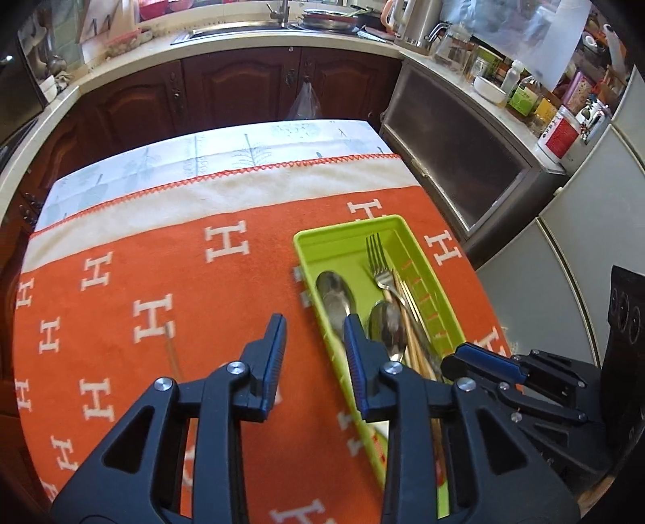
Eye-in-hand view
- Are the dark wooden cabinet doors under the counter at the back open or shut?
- The cabinet doors at the back are shut.
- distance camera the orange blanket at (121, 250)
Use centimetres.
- approximately 23 cm
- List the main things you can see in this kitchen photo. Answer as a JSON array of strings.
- ["orange cloth with white H pattern", "green tray", "fork", "spoons", "black robot grippers", "wooden cabinets", "countertop", "sink", "bottles and jars"]
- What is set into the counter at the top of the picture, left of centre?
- It is a metal sink with a faucet.
